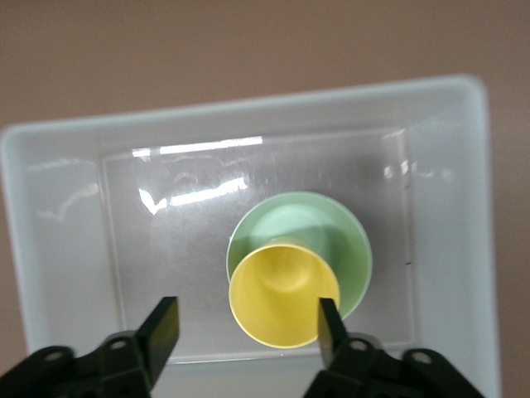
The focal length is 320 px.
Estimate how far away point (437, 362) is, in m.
0.101
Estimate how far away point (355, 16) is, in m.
0.297
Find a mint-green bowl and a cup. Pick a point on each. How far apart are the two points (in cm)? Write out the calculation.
Mint-green bowl: pixel (344, 240), depth: about 29.2 cm
Cup: pixel (283, 293), depth: about 29.8 cm
Gap across the image: about 7.5 cm
Depth gap = 29.8 - 29.2 = 0.6 cm
Straight-line distance = sqrt(gap across the image^2 + depth gap^2) = sqrt(7.5^2 + 0.6^2) = 7.5 cm
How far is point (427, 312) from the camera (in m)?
0.295
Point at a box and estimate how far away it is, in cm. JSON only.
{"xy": [50, 249], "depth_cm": 24.9}
